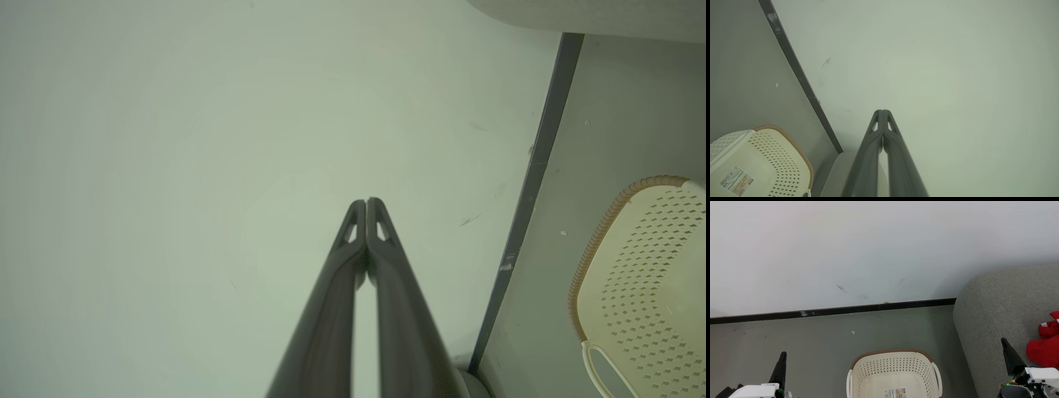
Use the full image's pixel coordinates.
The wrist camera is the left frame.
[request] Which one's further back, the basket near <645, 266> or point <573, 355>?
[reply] point <573, 355>
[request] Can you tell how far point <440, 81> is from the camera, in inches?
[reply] 18.9 inches
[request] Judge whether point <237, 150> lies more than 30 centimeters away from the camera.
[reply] yes
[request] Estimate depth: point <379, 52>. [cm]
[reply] 44.1 centimeters
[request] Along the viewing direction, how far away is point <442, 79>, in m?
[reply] 0.477 meters
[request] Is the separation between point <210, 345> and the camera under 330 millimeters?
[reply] no
